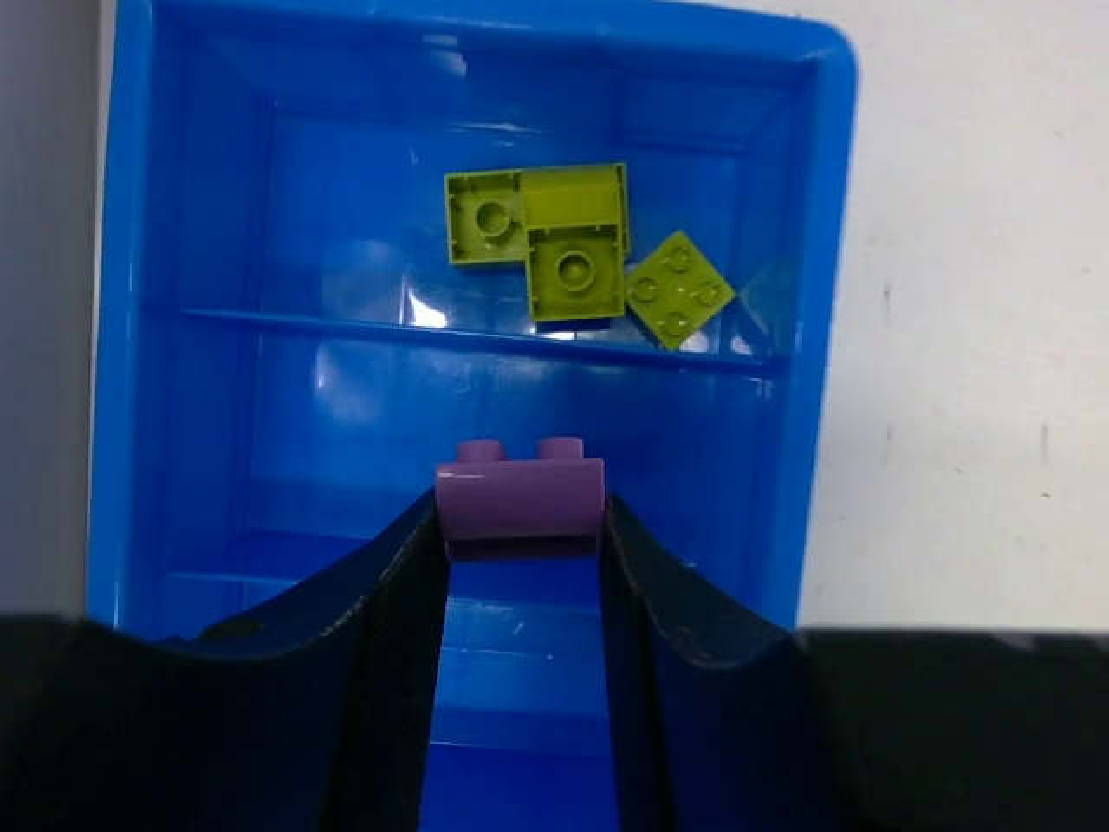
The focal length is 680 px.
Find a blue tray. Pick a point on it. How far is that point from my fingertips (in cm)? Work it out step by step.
Where the fingertips would meet: pixel (524, 501), depth ≈ 14.9 cm
Blue tray: pixel (298, 356), depth ≈ 26.4 cm
Ahead = object depth - fingertip depth = 26.4 - 14.9 = 11.5 cm
Right of the fingertips ≈ -9.3 cm
Down from the fingertips ≈ -4.3 cm
Distance = √(ahead² + right² + down²) = √(11.5² + (-9.3)² + (-4.3)²) = 15.4 cm
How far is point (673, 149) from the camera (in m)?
0.256
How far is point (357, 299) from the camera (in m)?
0.262
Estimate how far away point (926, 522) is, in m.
0.274
